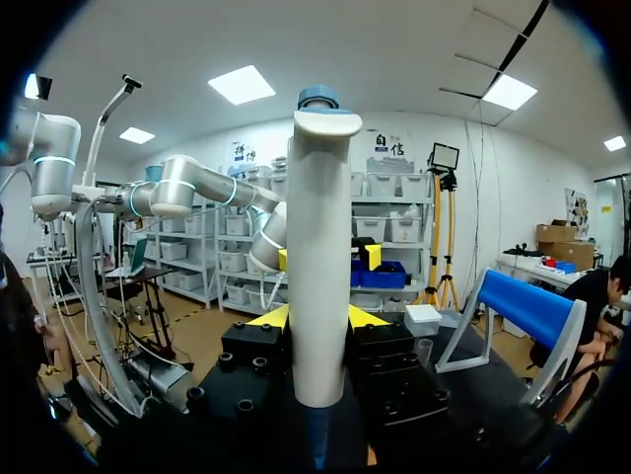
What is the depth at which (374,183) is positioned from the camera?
190.4cm

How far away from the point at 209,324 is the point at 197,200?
5.017ft

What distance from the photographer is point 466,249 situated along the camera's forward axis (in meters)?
2.134

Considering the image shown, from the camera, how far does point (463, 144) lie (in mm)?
2112

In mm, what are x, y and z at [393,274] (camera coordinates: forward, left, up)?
(1767, -670, -387)

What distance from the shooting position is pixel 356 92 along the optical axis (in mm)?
1996

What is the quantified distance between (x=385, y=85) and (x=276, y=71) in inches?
46.22

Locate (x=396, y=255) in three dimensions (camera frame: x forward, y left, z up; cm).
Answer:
(234.3, -91.7, -28.8)

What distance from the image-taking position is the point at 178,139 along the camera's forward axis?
292.9 cm

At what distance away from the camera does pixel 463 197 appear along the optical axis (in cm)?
214.0

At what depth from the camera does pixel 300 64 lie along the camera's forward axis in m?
1.538

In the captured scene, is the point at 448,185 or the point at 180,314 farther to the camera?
the point at 180,314

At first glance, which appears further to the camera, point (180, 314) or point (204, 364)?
point (180, 314)

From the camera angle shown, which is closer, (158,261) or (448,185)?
(448,185)

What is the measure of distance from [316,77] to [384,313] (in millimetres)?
2198

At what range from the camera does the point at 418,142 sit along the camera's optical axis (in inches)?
88.90

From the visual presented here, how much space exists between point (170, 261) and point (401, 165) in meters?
3.455

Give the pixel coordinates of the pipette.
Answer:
(317, 257)
